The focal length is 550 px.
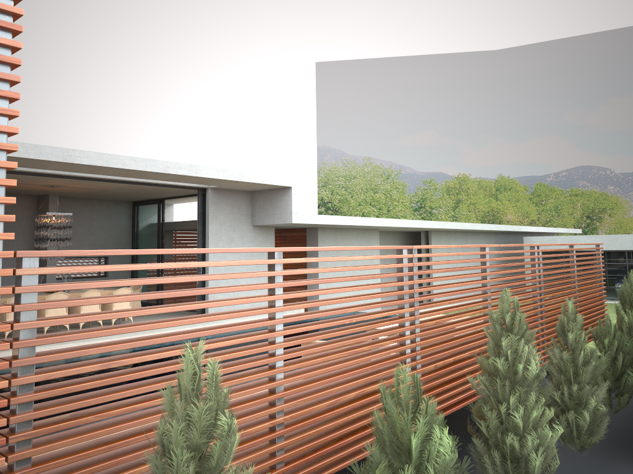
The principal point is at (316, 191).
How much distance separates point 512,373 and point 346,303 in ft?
42.1

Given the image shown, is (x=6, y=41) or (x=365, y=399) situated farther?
(x=365, y=399)

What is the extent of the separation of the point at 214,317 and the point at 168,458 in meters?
1.22

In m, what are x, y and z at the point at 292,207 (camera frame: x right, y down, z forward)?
(-0.61, 0.41, 13.72)

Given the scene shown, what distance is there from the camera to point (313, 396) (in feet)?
13.5

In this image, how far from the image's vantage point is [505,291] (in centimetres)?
515

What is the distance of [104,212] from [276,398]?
46.7 feet

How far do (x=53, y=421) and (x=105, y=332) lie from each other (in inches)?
18.9

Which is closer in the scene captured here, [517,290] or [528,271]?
[517,290]

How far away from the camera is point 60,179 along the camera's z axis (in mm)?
11689

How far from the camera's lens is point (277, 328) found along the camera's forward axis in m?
3.93

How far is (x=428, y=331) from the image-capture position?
547 centimetres

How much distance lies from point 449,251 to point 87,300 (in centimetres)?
2145

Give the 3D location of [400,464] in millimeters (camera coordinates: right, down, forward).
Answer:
(576, 1867, 3726)

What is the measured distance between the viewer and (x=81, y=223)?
1604 cm

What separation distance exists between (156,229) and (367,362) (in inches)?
500

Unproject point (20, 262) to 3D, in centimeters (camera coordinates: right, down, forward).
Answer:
(-145, 35, 267)

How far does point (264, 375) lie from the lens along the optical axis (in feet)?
12.3

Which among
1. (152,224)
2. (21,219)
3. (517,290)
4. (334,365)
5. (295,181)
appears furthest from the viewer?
(152,224)

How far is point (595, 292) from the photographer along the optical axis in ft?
34.1

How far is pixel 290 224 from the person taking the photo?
14.3 m

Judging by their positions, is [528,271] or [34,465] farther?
[528,271]

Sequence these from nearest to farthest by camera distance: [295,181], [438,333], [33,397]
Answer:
[33,397], [438,333], [295,181]
